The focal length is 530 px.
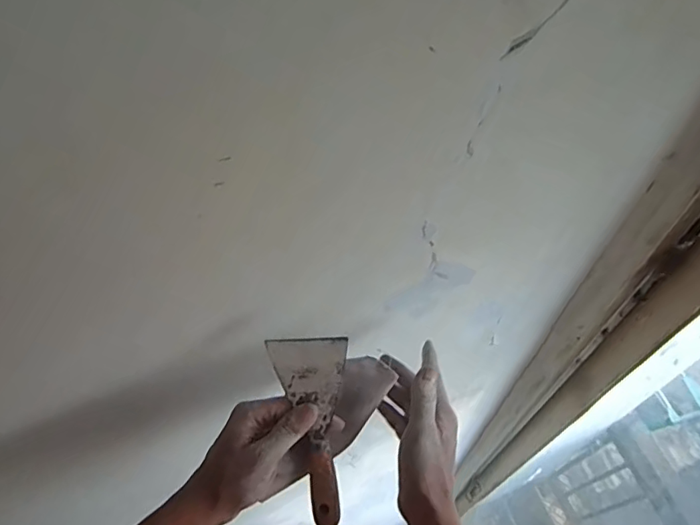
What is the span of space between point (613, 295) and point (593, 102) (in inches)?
12.40

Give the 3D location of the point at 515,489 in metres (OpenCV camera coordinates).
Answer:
(0.718, 0.986, 2.270)

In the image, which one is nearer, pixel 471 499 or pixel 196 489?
pixel 196 489

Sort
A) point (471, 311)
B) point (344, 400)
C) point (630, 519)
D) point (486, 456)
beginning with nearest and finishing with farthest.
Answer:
point (344, 400), point (471, 311), point (486, 456), point (630, 519)

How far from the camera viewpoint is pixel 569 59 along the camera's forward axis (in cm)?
34.7

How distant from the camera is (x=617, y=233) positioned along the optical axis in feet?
1.897

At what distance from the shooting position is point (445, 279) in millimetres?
541

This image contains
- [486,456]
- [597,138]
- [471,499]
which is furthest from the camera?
[471,499]

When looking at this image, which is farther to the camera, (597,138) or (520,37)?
(597,138)

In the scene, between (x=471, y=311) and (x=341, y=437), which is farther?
(x=471, y=311)

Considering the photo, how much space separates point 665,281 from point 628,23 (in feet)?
1.190

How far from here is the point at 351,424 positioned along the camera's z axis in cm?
49.0

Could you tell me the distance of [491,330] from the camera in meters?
0.697

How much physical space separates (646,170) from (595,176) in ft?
0.192

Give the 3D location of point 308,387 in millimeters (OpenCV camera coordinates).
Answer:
(-36, 109, 457)

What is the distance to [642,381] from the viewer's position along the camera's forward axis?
1.535 metres

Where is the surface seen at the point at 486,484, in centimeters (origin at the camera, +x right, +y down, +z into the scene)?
(36.6, 59.7, 140.8)

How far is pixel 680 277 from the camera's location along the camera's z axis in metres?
0.576

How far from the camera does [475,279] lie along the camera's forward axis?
22.19 inches

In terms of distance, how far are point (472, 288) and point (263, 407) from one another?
26.1 centimetres

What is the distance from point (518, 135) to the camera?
39.2 centimetres

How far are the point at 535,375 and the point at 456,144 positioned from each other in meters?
0.598

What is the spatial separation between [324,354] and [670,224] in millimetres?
361
